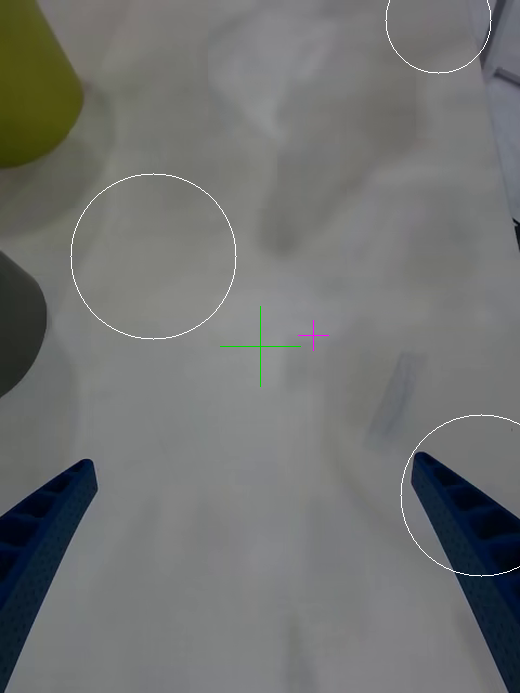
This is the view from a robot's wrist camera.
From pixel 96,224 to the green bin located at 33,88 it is 15.2 centimetres.
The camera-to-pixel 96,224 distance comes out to 44.8 centimetres.
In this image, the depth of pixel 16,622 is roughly 9.9 centimetres.
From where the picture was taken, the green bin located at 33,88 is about 43.5 centimetres away.
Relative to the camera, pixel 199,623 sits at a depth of 30.8 centimetres.
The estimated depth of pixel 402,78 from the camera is 43.0 centimetres.
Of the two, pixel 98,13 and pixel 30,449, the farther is pixel 98,13.
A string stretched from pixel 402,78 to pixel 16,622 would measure 51.6 centimetres.
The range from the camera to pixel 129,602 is 32.3 centimetres.
